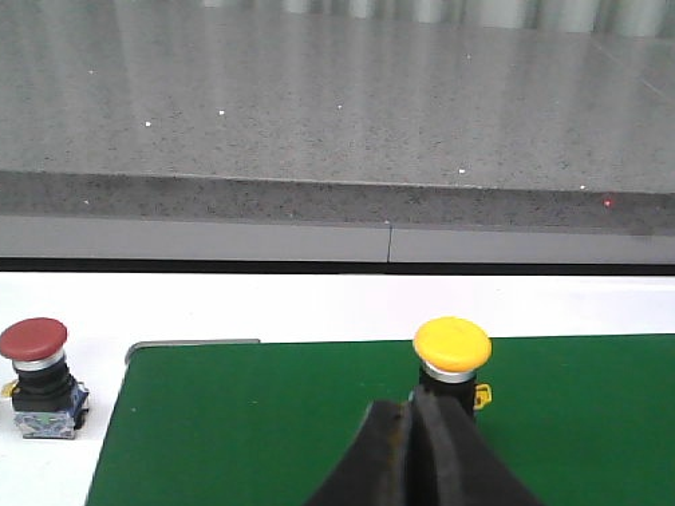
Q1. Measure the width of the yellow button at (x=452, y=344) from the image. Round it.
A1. 4 centimetres

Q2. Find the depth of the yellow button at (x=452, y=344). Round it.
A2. 31 centimetres

